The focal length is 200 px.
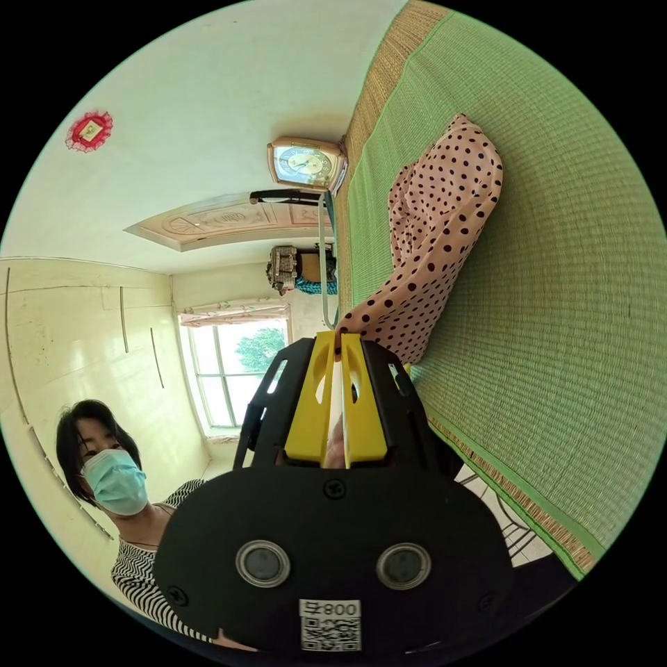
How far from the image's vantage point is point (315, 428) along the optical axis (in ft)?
0.222

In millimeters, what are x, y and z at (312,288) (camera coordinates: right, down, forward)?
(-322, -692, 2605)

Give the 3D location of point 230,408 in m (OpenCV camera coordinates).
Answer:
(-2.209, 1.450, 3.595)

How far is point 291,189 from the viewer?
100.0cm

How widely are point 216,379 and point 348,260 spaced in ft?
12.264

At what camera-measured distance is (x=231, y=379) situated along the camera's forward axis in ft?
11.326

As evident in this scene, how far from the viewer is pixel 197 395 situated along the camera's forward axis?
3354mm

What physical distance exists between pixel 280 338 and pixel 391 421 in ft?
11.032

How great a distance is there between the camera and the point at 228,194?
0.949 metres

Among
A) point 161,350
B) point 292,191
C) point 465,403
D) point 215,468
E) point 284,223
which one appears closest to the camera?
point 465,403

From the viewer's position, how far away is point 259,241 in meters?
1.937

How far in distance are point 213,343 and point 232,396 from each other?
113.9 cm

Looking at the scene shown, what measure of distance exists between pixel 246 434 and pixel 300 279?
2.450m

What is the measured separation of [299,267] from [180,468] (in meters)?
4.022

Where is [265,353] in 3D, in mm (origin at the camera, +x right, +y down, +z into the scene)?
(-1254, 259, 3357)

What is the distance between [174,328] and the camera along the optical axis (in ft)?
9.092

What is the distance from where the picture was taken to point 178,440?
2.597 metres

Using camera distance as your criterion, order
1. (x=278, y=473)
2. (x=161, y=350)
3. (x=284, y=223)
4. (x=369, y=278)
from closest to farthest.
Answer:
(x=278, y=473) → (x=369, y=278) → (x=284, y=223) → (x=161, y=350)

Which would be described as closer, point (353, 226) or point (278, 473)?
point (278, 473)

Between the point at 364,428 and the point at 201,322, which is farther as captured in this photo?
the point at 201,322

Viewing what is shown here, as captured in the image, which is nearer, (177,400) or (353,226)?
(353,226)

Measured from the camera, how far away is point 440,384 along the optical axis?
9.83 inches

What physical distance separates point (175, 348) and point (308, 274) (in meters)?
2.771
